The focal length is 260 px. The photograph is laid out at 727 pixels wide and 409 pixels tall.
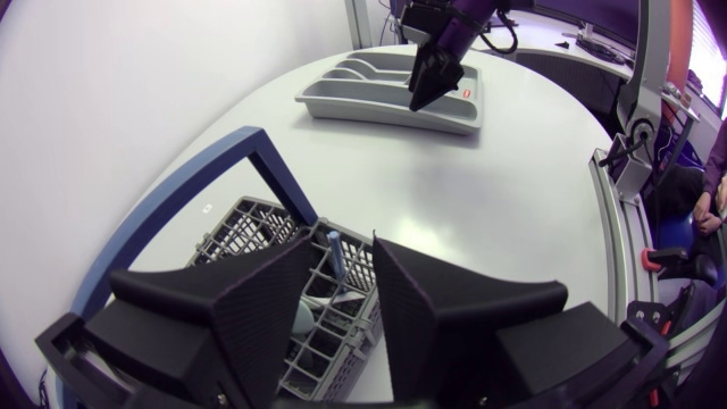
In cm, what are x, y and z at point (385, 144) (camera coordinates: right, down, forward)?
(5.5, -6.8, 42.6)

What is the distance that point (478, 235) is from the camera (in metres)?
0.281

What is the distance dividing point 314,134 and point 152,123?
41.8cm

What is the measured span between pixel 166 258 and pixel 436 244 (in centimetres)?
40.9

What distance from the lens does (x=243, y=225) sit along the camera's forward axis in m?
0.202

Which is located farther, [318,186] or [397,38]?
[397,38]

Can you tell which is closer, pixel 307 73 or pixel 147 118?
pixel 147 118

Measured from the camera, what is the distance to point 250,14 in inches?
25.02

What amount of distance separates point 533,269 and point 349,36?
127.9 centimetres

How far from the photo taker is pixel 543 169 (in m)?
0.328

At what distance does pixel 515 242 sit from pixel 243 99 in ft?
2.486

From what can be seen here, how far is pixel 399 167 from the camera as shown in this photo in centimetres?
38.4

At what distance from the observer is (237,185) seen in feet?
1.376

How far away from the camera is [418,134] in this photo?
0.433 m

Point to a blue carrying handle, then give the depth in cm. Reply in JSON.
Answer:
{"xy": [192, 191], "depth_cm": 9.4}

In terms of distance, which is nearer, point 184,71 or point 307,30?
point 184,71

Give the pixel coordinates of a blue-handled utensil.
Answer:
[336,256]

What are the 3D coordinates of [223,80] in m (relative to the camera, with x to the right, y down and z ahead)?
(-0.377, -0.307, 0.638)

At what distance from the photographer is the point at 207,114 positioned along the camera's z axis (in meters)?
0.621
